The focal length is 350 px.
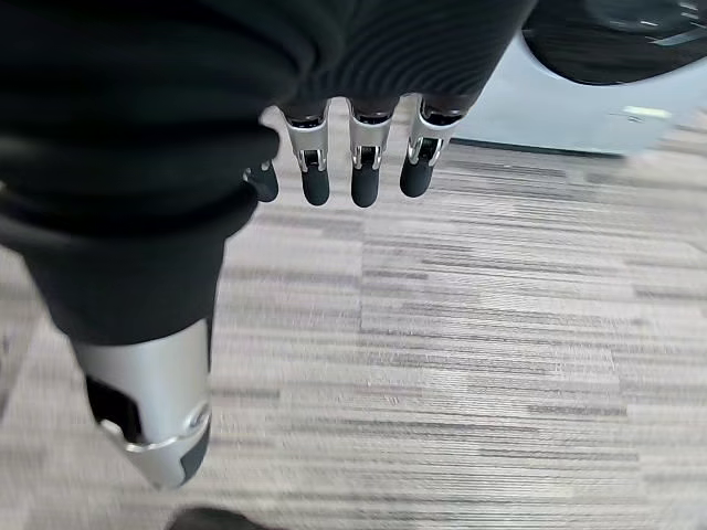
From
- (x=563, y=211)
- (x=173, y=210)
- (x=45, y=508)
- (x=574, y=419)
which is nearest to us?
(x=173, y=210)

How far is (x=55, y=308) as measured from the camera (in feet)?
0.219

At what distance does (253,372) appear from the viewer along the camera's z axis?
552mm

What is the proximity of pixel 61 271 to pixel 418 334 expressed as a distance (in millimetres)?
575

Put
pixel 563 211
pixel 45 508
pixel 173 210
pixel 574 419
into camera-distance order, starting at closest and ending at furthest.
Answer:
pixel 173 210 → pixel 45 508 → pixel 574 419 → pixel 563 211

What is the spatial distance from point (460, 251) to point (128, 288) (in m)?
0.671

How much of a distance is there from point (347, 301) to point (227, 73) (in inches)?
22.11

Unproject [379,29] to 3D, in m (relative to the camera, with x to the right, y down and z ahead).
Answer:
(0.010, -0.053, 0.073)

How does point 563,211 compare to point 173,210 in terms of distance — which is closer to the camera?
point 173,210

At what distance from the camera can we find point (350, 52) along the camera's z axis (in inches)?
3.10

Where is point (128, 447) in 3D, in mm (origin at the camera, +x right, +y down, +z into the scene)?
(-45, 36, 76)

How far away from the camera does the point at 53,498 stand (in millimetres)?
477

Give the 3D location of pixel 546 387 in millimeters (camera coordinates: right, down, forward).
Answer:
(349, 172, 574)

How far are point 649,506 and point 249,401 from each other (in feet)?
2.038

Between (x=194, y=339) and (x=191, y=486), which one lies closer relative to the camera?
(x=194, y=339)

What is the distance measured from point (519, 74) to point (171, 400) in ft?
2.595

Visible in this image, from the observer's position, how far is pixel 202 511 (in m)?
0.475

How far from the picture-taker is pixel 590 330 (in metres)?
0.617

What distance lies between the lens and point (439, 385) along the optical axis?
56.3 cm

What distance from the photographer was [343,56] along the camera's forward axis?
0.080 metres

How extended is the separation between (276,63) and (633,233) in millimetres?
902

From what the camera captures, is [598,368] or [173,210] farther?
[598,368]

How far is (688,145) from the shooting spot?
82.7 centimetres
